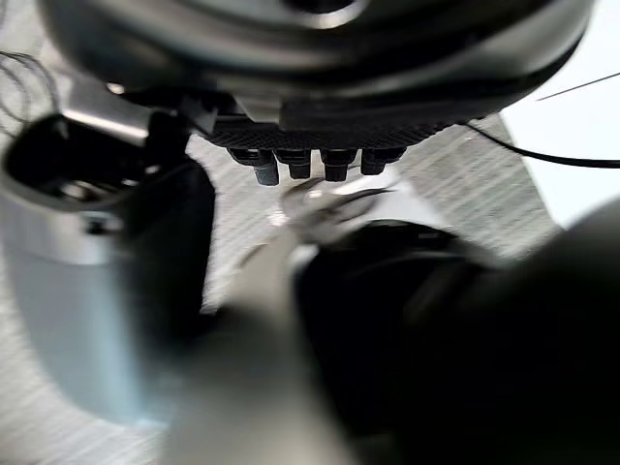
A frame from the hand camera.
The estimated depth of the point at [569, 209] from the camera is 611 millimeters.
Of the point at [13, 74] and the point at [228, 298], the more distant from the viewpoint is the point at [13, 74].
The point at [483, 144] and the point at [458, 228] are 191 millimeters apart.
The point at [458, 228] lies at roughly 690 millimeters from the camera.
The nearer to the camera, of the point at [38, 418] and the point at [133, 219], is the point at [133, 219].
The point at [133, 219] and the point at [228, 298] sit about 32 millimeters from each other.
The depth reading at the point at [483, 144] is 640 millimeters.
